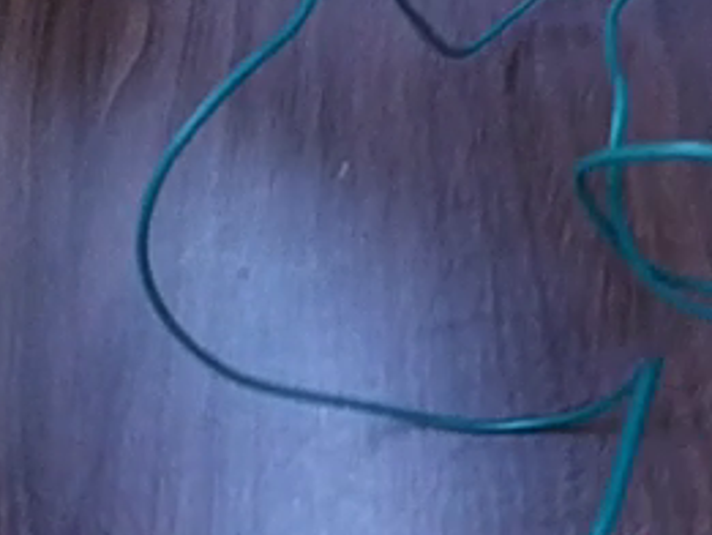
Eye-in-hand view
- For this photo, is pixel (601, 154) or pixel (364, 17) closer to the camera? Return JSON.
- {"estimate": "pixel (601, 154)"}
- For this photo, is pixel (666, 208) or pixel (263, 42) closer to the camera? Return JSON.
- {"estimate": "pixel (666, 208)"}
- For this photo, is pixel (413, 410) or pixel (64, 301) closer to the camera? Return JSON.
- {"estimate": "pixel (413, 410)"}
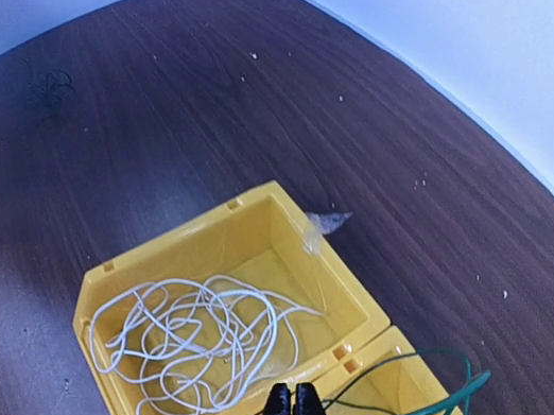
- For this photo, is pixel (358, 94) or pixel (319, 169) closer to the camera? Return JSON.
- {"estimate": "pixel (319, 169)"}
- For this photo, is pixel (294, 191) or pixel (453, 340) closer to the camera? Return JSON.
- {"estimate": "pixel (453, 340)"}
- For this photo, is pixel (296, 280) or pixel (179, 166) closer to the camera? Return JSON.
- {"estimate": "pixel (296, 280)"}
